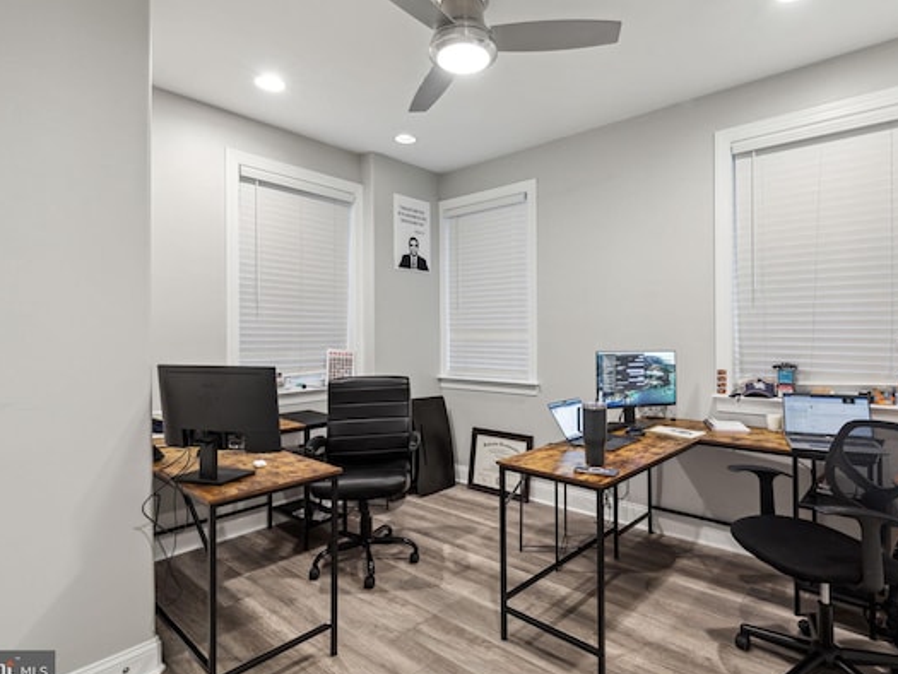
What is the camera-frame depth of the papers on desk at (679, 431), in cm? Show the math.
Edges: (650, 428), (701, 436)
True span across the line of sight ≈ 31.6 cm
Span in the image = √((701 − 650)² + (436 − 428)²) = 52 px
Focal length ≈ 480 px
Depth = focal length × true span ÷ span in the image = 480 × 31.6 ÷ 52 = 291.7 cm
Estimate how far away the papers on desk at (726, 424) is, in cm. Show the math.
Edges: (704, 423), (749, 428)
True span across the line of sight ≈ 27.6 cm
Span in the image = √((749 − 704)² + (428 − 423)²) = 45 px
Depth = focal length × true span ÷ span in the image = 480 × 27.6 ÷ 45 = 294.4 cm
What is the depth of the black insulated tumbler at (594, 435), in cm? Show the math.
Edges: (594, 402), (594, 467)
True span across the line of sight ≈ 29.4 cm
Span in the image = 467 − 402 = 65 px
Depth = focal length × true span ÷ span in the image = 480 × 29.4 ÷ 65 = 217.1 cm
